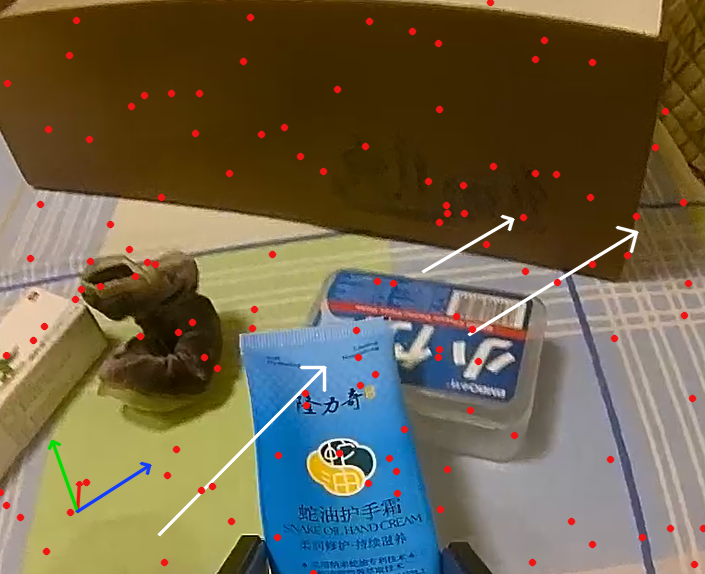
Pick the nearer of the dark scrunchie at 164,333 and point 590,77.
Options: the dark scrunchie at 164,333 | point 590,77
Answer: point 590,77
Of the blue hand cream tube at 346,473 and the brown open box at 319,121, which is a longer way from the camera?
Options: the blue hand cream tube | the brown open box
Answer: the brown open box
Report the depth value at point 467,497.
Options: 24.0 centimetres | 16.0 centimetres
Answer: 24.0 centimetres
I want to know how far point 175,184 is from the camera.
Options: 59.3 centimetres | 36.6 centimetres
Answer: 36.6 centimetres
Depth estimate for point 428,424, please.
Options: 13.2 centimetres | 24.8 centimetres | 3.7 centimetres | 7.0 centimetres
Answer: 24.8 centimetres
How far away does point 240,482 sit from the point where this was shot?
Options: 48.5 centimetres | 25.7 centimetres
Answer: 25.7 centimetres
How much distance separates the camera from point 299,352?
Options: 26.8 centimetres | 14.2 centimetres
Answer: 14.2 centimetres
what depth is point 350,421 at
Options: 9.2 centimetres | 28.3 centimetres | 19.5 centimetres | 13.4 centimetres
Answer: 13.4 centimetres
